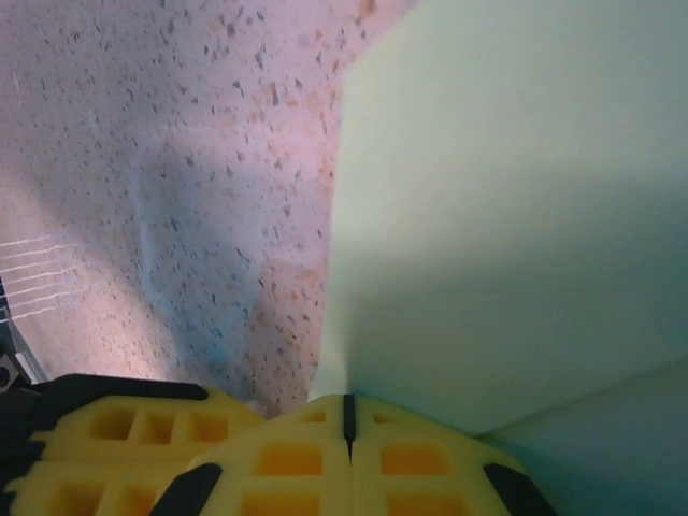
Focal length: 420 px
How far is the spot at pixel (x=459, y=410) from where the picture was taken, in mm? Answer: The spot at pixel (x=459, y=410) sits about 74 mm away.
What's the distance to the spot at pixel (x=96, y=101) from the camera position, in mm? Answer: I'd say 163 mm.
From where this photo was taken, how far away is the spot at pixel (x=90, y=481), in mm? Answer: Somewhere near 88 mm.
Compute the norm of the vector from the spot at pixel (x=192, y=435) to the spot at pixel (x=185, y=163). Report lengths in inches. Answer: About 3.0 in.
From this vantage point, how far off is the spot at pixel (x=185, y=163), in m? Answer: About 0.124 m.
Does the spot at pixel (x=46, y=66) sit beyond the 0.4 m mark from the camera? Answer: Nope.
